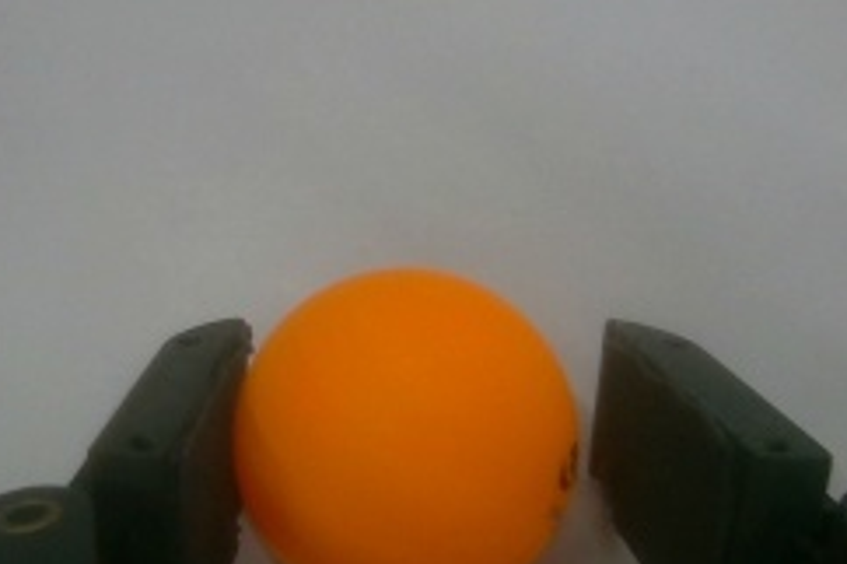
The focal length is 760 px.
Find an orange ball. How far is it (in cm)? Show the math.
Position in the image: (404, 425)
Endpoints: (236, 443), (575, 443)
Apparent span = 575 - 236 = 339 px
Physical span ≈ 3.4 cm
Distance = focal length · physical span / apparent span = 760 · 3.4 / 339 = 7.6 cm
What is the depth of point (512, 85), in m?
0.150
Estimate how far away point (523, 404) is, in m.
0.074
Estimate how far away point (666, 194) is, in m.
0.136
